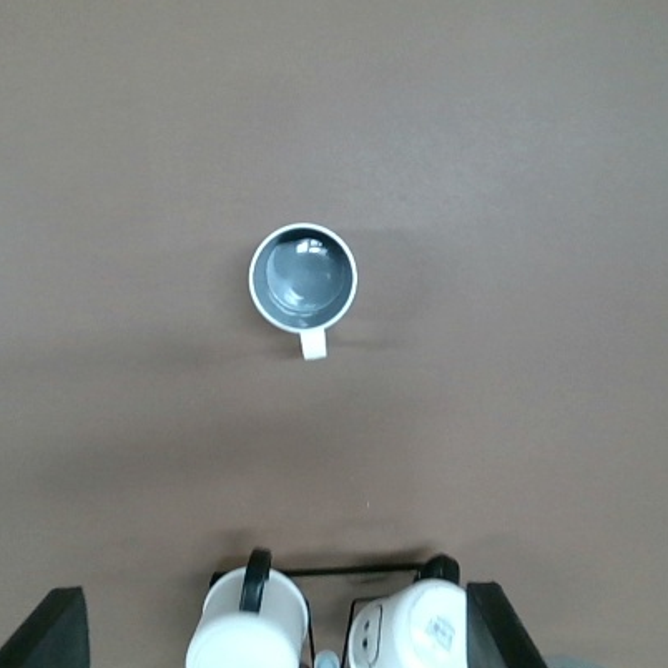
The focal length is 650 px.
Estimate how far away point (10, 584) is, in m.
0.64
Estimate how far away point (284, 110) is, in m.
0.55
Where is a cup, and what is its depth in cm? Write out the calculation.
Location: (303, 268)
Opposite edges: (271, 322), (346, 246)
Size in the image = √((346 - 271)² + (322 - 246)²) = 107 px
True size ≈ 8.9 cm
Depth = focal length × true size / size in the image = 650 × 8.9 / 107 = 54.1 cm
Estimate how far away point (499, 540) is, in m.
0.62
